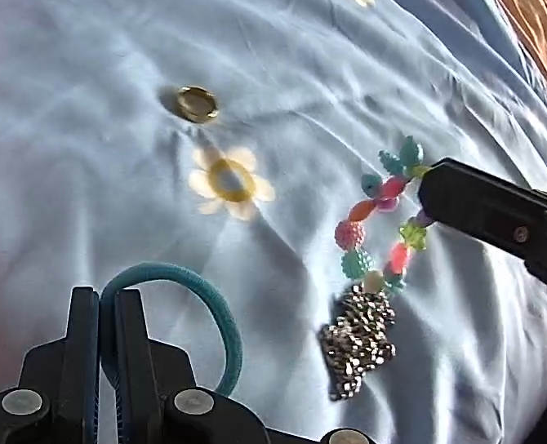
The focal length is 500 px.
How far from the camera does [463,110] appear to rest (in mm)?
427

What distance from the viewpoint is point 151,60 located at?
0.877 feet

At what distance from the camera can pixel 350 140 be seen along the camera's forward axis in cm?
31.0

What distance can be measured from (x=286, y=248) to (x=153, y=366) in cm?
14.7

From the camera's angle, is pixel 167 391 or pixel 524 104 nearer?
pixel 167 391

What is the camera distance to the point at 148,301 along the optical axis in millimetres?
182

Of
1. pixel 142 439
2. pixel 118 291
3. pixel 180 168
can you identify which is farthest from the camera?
pixel 180 168

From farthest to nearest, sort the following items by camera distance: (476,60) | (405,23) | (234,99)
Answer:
(476,60)
(405,23)
(234,99)

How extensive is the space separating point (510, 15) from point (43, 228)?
92.5cm

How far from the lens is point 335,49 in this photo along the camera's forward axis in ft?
1.150

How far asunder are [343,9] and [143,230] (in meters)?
0.281

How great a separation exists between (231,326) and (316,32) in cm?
27.9

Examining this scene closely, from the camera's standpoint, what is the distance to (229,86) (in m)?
0.286

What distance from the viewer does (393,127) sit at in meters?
0.342

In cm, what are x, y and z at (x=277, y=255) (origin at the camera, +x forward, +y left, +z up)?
(22.9, -0.2, -1.5)

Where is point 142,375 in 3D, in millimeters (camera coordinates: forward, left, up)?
(86, 22, -28)

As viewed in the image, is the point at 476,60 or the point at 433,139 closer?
the point at 433,139

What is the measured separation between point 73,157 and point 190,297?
8.2cm

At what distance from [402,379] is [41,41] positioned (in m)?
0.249

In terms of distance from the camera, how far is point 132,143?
229 millimetres

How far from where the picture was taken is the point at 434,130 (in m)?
0.370

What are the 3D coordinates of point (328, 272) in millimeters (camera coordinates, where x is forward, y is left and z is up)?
(237, -27, -23)

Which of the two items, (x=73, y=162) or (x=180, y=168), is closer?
(x=73, y=162)
